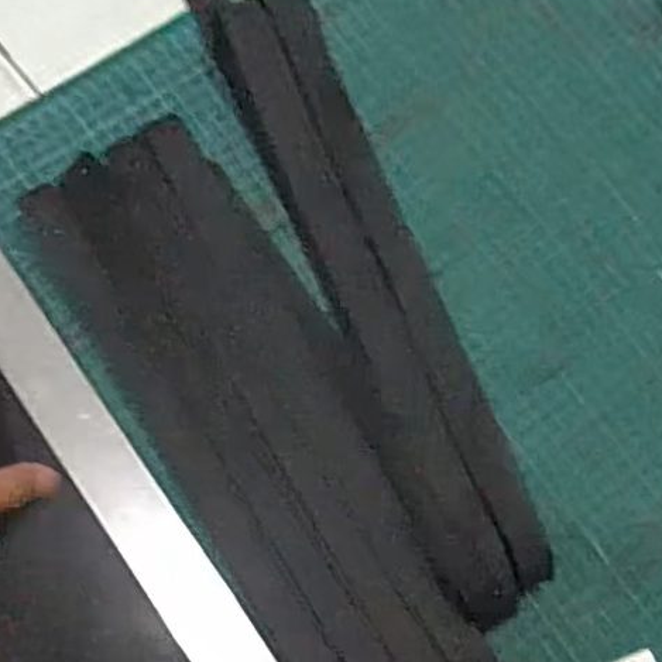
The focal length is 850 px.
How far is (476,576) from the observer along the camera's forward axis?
46.5cm

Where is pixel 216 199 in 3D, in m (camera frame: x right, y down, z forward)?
(-0.069, -0.077, 0.544)

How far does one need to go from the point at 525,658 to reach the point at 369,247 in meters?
0.260

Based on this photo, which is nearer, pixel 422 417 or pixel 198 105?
pixel 422 417

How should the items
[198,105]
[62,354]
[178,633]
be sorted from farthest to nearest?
[198,105] > [62,354] > [178,633]

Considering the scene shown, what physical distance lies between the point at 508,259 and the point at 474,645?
23.4cm

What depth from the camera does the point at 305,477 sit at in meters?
0.478

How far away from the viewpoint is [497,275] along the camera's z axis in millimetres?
531

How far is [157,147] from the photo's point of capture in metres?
0.547

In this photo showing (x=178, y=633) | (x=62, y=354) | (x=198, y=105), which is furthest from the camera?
(x=198, y=105)

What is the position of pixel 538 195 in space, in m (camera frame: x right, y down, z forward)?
(0.131, -0.082, 0.555)

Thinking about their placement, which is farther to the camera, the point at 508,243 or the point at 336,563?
the point at 508,243

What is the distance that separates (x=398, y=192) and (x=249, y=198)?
9.2 centimetres

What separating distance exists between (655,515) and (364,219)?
251 millimetres

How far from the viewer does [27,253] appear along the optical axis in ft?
1.721

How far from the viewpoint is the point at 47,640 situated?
46.7 cm

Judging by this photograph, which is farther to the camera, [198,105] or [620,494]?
[198,105]

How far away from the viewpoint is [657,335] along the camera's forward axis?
20.88 inches

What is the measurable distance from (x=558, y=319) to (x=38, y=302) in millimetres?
311

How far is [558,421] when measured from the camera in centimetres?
50.7

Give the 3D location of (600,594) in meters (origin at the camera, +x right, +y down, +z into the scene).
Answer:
(0.156, 0.152, 0.473)

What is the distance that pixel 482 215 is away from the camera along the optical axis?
54.7cm

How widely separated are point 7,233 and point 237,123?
156 mm
